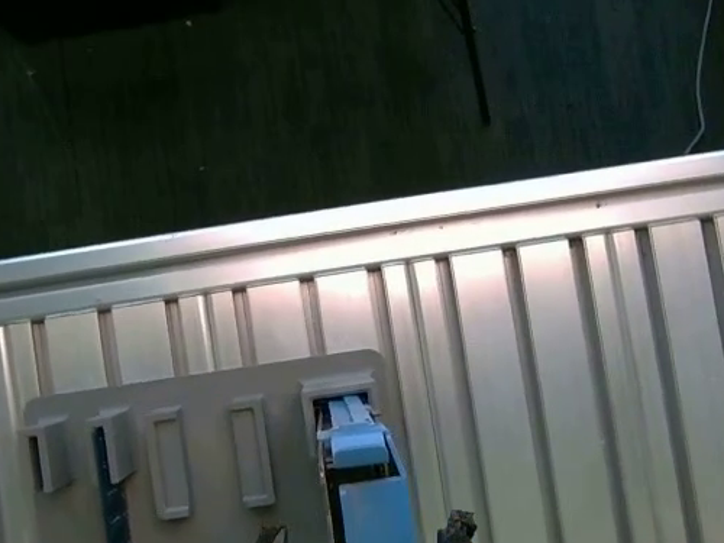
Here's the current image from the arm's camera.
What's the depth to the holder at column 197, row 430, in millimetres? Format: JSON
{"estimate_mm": 308}
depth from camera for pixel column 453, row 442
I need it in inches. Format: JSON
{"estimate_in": 12.9}
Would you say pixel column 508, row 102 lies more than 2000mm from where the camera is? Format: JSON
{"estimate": false}
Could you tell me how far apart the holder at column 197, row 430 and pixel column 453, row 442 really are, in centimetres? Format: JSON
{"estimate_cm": 14.5}
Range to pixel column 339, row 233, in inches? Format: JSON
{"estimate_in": 13.2}
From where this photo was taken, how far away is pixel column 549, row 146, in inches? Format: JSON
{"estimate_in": 47.2}
